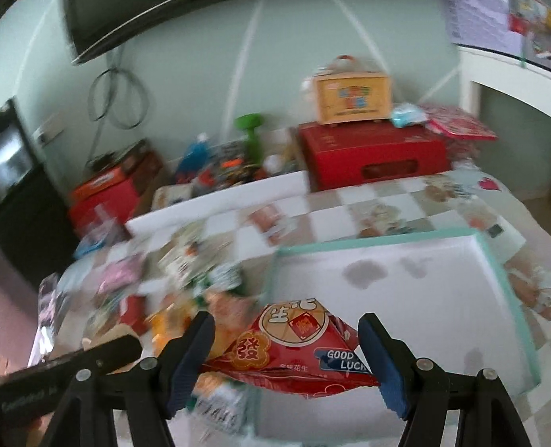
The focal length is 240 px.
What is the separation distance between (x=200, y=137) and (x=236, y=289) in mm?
483

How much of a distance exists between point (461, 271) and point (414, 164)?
32.5 centimetres

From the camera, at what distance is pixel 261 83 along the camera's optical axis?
61.4 centimetres

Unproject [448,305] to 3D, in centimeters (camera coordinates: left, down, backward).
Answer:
(-20.1, 9.0, -22.0)

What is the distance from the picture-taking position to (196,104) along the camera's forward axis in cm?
63.8

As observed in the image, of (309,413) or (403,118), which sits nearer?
(309,413)

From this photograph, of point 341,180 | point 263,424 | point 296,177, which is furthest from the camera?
point 341,180

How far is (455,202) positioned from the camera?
343 mm

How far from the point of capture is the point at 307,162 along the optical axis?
0.581 metres

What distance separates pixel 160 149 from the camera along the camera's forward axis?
0.707m

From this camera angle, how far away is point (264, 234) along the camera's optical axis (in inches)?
15.33

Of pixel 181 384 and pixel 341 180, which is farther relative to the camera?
pixel 341 180

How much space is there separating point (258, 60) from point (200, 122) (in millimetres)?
251

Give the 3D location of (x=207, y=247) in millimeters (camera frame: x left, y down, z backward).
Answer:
(114, 38, -396)

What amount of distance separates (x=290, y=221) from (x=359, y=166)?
0.221 m

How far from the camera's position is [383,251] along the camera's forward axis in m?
0.301

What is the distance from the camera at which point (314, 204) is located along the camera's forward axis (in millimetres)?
417

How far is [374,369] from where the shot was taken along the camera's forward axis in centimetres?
7.6

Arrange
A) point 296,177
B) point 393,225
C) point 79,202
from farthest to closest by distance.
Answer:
point 79,202, point 296,177, point 393,225

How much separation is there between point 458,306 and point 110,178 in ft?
2.543

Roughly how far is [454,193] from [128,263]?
1.960 feet

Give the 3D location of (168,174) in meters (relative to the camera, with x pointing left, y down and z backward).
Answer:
(0.348, -0.167, -0.737)

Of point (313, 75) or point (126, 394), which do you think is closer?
point (126, 394)
